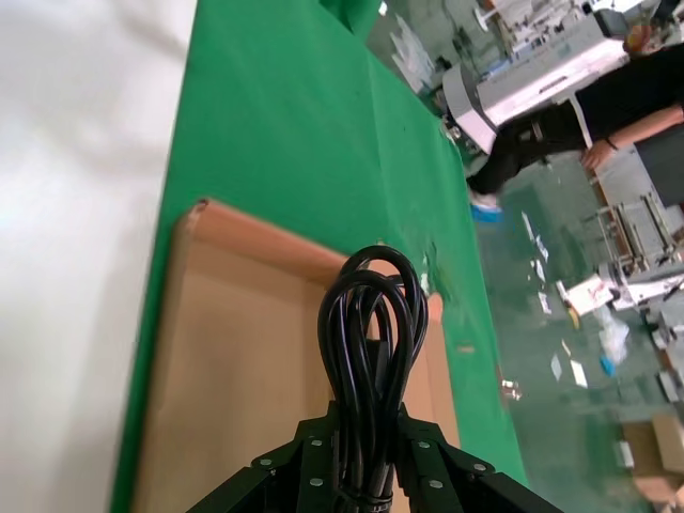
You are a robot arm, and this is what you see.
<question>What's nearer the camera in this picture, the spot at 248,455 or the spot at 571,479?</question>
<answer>The spot at 248,455.</answer>
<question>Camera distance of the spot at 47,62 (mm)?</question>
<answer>299 millimeters.</answer>
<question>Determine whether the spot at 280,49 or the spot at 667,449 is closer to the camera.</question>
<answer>The spot at 280,49.</answer>
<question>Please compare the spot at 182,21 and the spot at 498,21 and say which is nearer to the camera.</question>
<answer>The spot at 182,21.</answer>
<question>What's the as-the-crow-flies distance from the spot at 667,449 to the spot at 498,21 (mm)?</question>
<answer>4600 millimeters.</answer>
